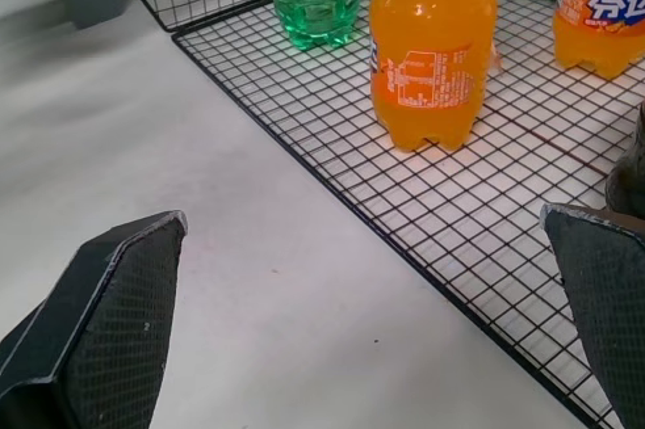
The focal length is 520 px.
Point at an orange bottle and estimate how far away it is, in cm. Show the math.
Position in the image: (434, 21)
Edges: (369, 17), (496, 22)
Size in the image = √((496 − 369)² + (22 − 17)²) = 127 px
Real size ≈ 6.5 cm
Distance = focal length × real size / size in the image = 520 × 6.5 / 127 = 26.6 cm
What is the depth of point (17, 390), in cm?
5.6
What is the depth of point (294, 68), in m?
0.38
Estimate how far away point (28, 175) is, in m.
0.31
